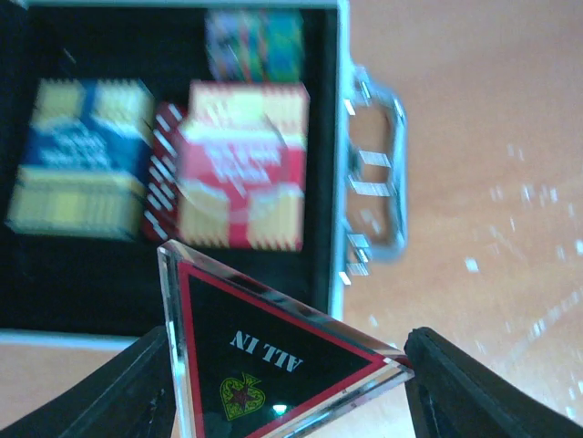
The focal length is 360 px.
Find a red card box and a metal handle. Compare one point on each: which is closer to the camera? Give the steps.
Red card box: pixel (244, 164), depth ≈ 19.2 cm
Metal handle: pixel (373, 202), depth ≈ 21.6 cm
Comparison: 19.2 < 21.6
Answer: red card box
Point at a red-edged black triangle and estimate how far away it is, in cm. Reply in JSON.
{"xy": [274, 350], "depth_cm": 8.6}
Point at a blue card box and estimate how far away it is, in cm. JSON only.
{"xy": [83, 155], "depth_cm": 20.2}
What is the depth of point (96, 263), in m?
0.204
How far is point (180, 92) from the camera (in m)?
0.213
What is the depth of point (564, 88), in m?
0.221
